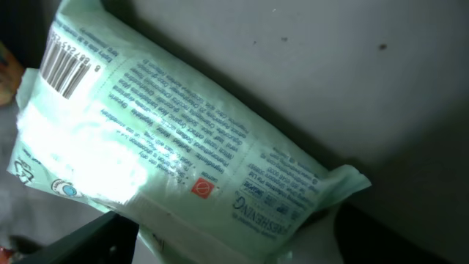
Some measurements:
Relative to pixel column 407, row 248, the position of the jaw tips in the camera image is higher.
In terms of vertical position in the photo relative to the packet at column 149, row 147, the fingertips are further down.
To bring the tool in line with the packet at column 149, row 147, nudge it left.
